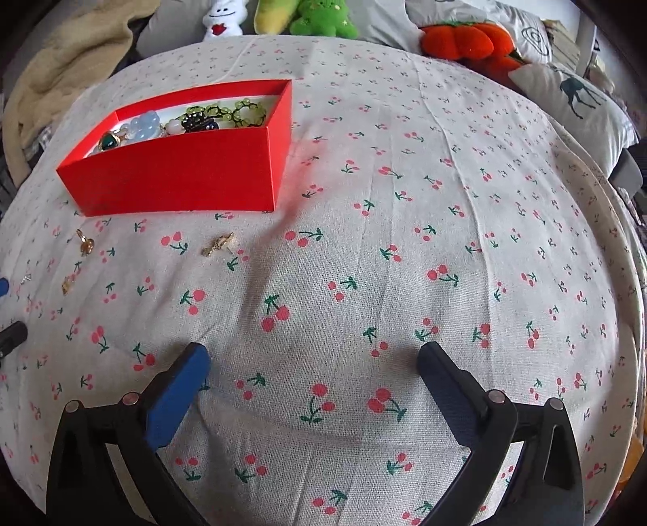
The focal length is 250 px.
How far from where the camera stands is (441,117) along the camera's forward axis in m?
0.234

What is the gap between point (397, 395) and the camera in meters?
0.092

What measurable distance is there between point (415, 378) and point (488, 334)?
5.3 centimetres

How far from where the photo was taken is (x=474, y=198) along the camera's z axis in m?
0.158

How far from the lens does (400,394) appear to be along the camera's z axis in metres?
0.093

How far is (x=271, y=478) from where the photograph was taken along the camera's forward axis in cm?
6.8

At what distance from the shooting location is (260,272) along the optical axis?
4.85 inches

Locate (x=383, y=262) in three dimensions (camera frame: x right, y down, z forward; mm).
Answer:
(35, -6, 126)

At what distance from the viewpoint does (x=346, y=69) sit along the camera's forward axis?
0.905 ft

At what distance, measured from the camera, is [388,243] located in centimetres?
13.2

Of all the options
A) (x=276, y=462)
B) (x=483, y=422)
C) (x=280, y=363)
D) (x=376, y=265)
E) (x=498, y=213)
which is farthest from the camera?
(x=498, y=213)

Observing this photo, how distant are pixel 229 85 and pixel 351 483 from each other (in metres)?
0.253

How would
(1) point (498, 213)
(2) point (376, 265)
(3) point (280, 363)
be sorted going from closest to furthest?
1. (3) point (280, 363)
2. (2) point (376, 265)
3. (1) point (498, 213)

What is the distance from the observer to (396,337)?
0.108 m

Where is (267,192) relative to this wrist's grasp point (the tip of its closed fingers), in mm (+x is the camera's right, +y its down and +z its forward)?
(-29, -82, 5)

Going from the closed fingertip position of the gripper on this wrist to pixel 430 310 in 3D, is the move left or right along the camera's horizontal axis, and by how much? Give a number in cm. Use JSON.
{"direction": "right", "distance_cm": 5.7}

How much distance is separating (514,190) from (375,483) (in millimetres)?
253

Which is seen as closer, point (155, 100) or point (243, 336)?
point (243, 336)

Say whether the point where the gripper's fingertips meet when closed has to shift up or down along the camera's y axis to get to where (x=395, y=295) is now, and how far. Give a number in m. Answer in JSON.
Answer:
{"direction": "up", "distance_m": 0.026}

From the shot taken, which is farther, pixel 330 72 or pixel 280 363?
pixel 330 72

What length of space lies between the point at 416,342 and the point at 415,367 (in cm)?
1.2

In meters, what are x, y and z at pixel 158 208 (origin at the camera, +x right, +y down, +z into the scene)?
(-0.107, -0.044, 0.140)

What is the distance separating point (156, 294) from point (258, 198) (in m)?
0.080

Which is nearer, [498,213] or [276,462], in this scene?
[276,462]

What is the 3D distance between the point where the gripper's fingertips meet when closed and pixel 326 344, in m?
0.025

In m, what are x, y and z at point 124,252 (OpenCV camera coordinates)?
(-0.124, -0.014, 0.126)
